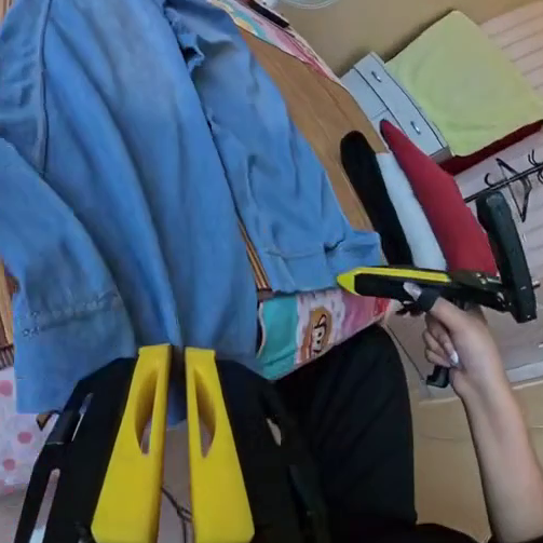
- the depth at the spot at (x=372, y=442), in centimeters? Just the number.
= 50.9
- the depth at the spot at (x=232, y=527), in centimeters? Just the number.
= 5.1
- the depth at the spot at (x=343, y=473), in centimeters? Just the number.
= 47.9
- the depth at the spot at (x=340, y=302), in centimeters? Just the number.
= 53.0
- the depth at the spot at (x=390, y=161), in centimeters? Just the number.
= 89.5
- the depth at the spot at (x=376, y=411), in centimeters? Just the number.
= 54.7
